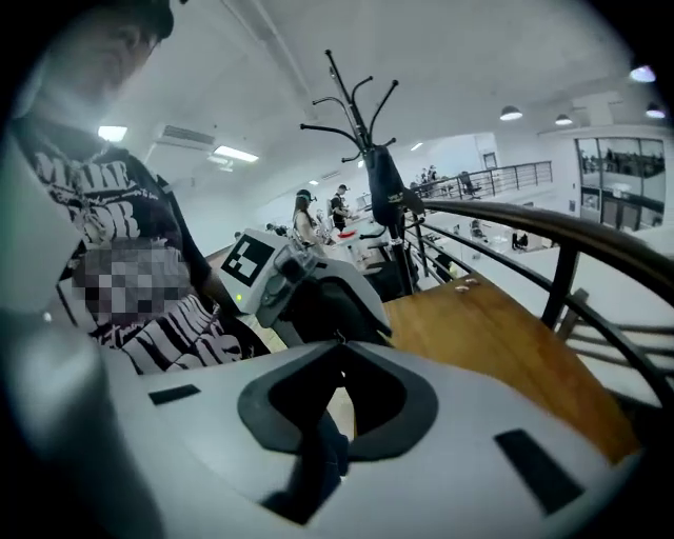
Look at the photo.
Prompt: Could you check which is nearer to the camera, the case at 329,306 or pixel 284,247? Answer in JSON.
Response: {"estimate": "case at 329,306"}

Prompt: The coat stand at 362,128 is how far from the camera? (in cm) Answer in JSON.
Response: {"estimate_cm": 47.7}

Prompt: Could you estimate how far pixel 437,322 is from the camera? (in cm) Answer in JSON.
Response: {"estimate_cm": 47.5}

